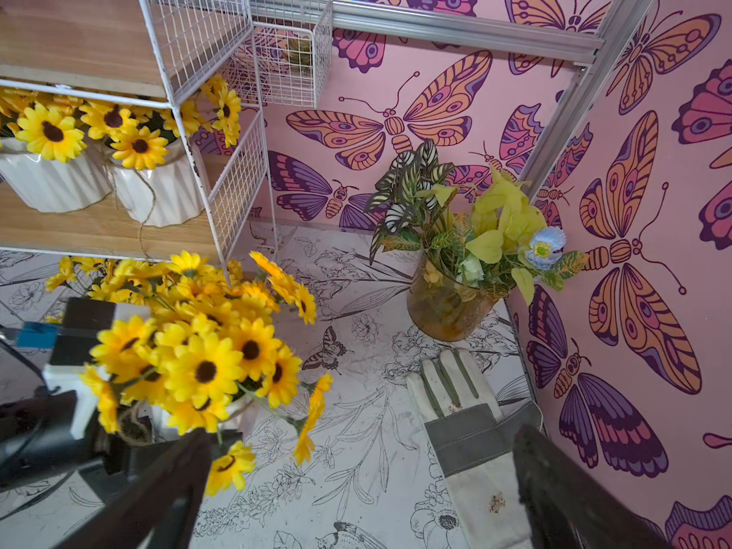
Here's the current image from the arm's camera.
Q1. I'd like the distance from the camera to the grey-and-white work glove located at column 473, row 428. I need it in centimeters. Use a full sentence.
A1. The camera is separated from the grey-and-white work glove located at column 473, row 428 by 48.7 cm.

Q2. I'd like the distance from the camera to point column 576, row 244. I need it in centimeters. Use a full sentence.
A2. The camera is separated from point column 576, row 244 by 52.1 cm.

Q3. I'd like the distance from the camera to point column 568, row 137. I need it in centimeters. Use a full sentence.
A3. The camera is separated from point column 568, row 137 by 56.1 cm.

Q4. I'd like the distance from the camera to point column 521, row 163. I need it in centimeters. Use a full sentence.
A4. The camera is separated from point column 521, row 163 by 64.1 cm.

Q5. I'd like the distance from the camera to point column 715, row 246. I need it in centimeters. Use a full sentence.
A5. The camera is separated from point column 715, row 246 by 32.2 cm.

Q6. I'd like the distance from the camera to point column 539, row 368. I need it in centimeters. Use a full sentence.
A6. The camera is separated from point column 539, row 368 by 58.7 cm.

